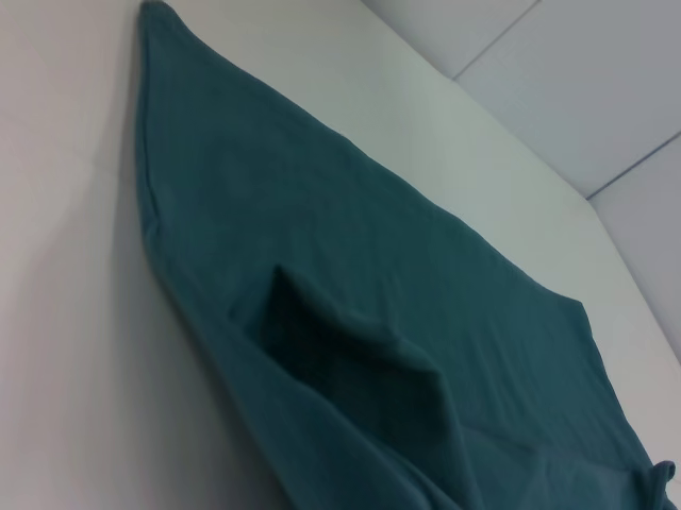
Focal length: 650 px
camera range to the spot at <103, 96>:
33.6 cm.
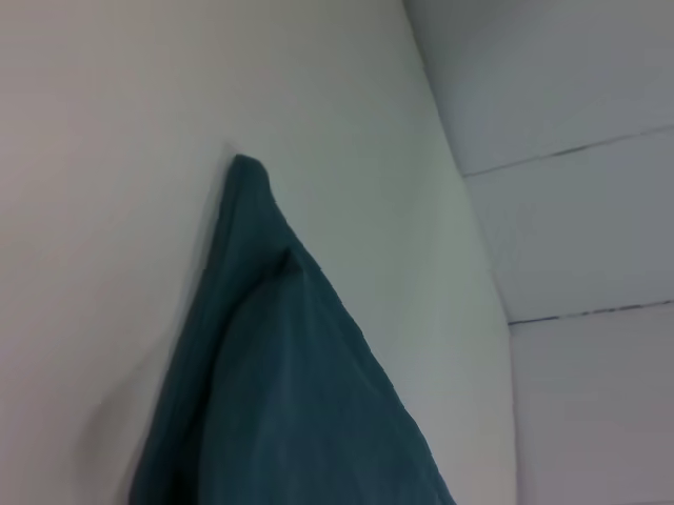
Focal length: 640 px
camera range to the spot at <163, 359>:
26.6 cm.
